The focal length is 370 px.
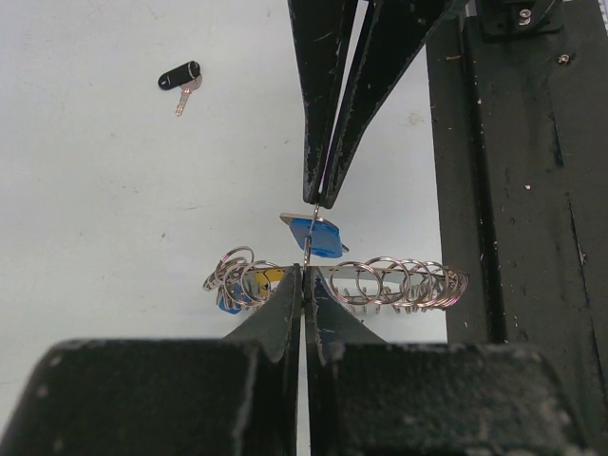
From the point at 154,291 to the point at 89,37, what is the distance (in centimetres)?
32.6

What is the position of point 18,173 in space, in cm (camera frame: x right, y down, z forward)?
(-30.7, -6.1, 39.1)

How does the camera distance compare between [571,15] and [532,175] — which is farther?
[571,15]

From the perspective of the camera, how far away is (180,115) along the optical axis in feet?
1.254

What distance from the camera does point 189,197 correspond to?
0.352 metres

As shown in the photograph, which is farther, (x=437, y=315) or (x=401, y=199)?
(x=401, y=199)

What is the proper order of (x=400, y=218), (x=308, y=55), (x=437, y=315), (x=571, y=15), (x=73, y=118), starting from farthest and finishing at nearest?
1. (x=73, y=118)
2. (x=571, y=15)
3. (x=400, y=218)
4. (x=437, y=315)
5. (x=308, y=55)

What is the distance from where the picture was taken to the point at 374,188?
0.329 metres

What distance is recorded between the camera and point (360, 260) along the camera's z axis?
0.311 metres

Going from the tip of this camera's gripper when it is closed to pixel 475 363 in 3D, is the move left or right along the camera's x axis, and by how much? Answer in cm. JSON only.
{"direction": "right", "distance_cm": 1.7}

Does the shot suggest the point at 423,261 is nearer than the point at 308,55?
No

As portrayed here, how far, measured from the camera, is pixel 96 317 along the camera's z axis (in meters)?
0.330

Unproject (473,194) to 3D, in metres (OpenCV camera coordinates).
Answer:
(0.144, -0.032, 0.320)

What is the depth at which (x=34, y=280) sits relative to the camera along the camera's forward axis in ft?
1.148

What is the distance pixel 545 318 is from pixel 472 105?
0.639 feet

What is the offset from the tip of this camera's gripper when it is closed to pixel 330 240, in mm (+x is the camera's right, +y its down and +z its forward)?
(12, -13, 19)

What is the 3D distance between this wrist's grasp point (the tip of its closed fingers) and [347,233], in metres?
0.175

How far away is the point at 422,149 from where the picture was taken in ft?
1.094

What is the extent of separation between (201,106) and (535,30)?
1.080 ft

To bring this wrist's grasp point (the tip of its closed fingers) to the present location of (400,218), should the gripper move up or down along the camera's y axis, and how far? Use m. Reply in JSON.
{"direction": "up", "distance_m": 0.028}

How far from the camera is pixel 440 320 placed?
0.288 m

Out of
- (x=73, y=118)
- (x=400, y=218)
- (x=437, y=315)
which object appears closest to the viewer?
(x=437, y=315)

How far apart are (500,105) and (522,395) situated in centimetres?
36.1

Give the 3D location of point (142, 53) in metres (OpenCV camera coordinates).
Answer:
(-0.187, -0.200, 0.415)

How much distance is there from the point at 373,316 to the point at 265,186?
5.93 inches

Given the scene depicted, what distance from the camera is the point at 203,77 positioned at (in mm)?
393

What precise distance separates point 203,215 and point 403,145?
194 millimetres
